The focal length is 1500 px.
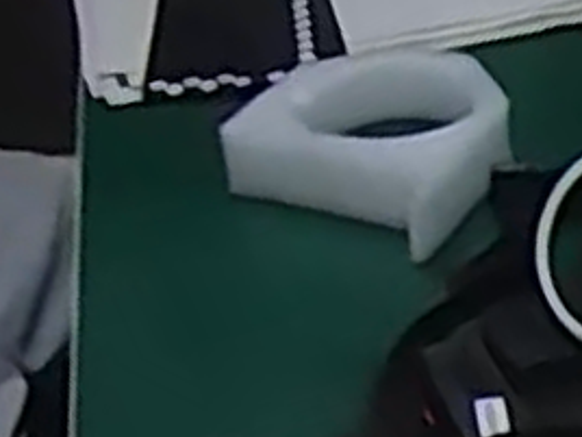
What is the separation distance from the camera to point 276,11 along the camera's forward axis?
3.834 feet

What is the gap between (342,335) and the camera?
73.5cm

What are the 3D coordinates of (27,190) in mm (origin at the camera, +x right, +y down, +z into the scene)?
(-168, -18, 963)

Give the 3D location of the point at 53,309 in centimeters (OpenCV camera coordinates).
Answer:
(-13.7, 5.2, 87.6)

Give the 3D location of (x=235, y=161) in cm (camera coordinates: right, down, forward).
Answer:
(-2.7, -2.7, 72.6)

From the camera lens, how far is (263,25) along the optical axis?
1.166 m

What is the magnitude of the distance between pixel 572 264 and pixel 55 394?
0.323 metres

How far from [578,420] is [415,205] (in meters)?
0.208

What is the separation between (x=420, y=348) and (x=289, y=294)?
17.5 centimetres

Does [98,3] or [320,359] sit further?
[98,3]

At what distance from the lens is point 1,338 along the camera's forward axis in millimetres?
872

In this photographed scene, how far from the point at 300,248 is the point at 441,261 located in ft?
0.263

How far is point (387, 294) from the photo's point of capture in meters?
0.709

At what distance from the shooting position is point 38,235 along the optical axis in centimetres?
93.1

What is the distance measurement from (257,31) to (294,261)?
0.463m

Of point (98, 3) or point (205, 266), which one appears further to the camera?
point (98, 3)

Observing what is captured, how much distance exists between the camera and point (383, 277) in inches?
27.75

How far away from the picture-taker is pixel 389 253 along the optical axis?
703 millimetres

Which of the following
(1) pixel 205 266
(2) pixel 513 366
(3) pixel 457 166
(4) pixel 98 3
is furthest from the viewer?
(4) pixel 98 3

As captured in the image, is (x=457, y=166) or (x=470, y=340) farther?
(x=457, y=166)

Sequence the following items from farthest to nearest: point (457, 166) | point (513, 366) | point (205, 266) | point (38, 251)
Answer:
point (38, 251) → point (205, 266) → point (457, 166) → point (513, 366)

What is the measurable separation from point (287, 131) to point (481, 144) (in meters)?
0.095

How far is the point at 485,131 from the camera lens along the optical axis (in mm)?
710
